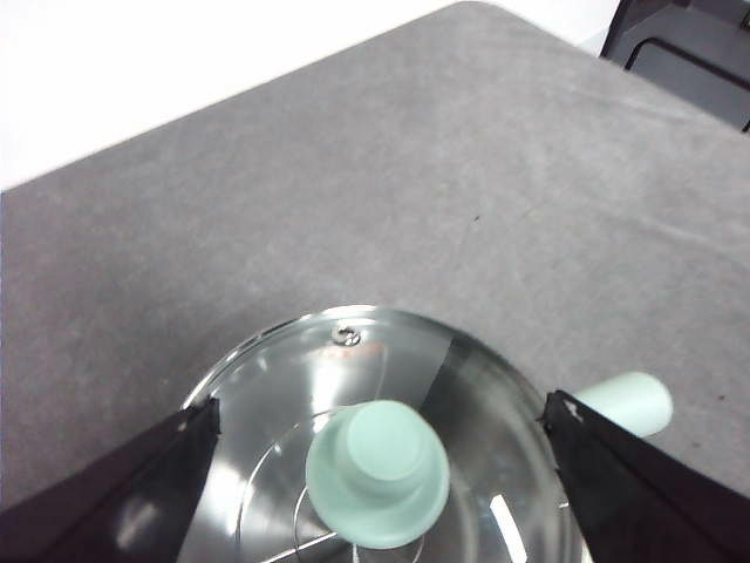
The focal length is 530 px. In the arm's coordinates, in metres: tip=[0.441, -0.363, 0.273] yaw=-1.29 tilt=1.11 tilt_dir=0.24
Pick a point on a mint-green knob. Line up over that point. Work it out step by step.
Mint-green knob: at (377, 473)
Where the gripper would land: (374, 508)
Gap right in the image ≈ 0.000 m
Gap up in the image ≈ 0.006 m
Image right, in the arm's axes = (cos(yaw), sin(yaw)) = (cos(-1.29), sin(-1.29)) = (0.277, -0.961)
Image up, in the arm's axes = (-sin(yaw), cos(yaw)) = (0.961, 0.277)
Move = gap right × image right + gap up × image up = 0.000 × (0.277, -0.961) + 0.006 × (0.961, 0.277) = (0.006, 0.002) m
Goal = tip + move = (0.441, -0.363) + (0.006, 0.002) = (0.447, -0.361) m
Length of the move = √(0.006² + 0.002²) = 0.006 m
Lined up before moving (within 0.02 m)? 0.006 < 0.02, so yes
